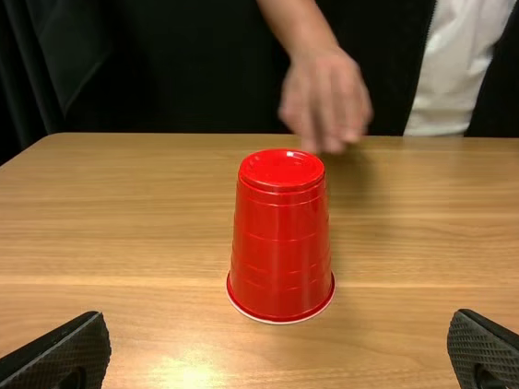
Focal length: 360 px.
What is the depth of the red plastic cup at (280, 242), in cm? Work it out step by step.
Physical size ≈ 13.5 cm
Opposite edges: (280, 149), (280, 323)
Apparent size = 323 − 149 = 174 px
Depth = focal length × physical size / apparent size = 360 × 13.5 / 174 = 27.9 cm
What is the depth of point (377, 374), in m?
0.246
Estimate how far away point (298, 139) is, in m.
0.596
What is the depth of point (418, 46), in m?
0.581
